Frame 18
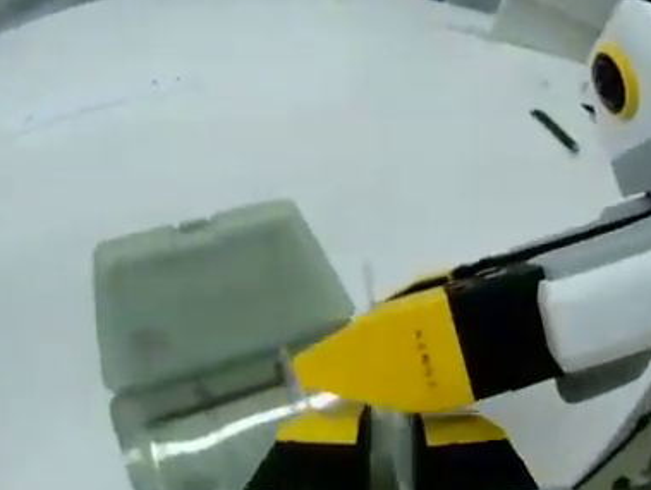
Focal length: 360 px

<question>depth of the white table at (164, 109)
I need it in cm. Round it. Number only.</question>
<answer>39</answer>
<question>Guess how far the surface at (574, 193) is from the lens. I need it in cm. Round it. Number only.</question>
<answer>43</answer>
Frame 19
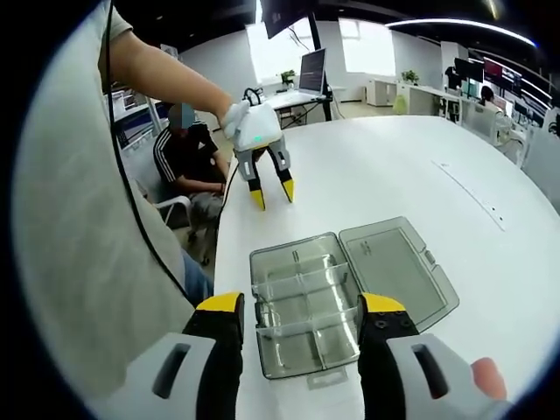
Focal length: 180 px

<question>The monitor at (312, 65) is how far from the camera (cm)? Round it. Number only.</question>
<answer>71</answer>
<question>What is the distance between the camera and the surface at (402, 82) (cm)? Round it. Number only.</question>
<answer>270</answer>
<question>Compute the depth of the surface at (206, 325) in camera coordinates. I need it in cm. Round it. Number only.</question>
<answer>7</answer>
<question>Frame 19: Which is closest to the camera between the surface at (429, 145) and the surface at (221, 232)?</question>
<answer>surface at (221, 232)</answer>
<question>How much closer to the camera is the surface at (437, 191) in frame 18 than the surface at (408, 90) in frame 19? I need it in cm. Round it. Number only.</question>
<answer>212</answer>
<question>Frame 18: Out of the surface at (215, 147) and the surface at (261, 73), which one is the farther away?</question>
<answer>surface at (261, 73)</answer>
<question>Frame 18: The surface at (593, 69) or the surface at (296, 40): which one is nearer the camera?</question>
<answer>surface at (593, 69)</answer>
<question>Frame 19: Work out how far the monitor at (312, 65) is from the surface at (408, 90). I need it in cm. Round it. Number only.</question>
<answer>322</answer>
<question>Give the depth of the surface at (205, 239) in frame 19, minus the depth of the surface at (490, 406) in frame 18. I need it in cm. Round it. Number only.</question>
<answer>105</answer>
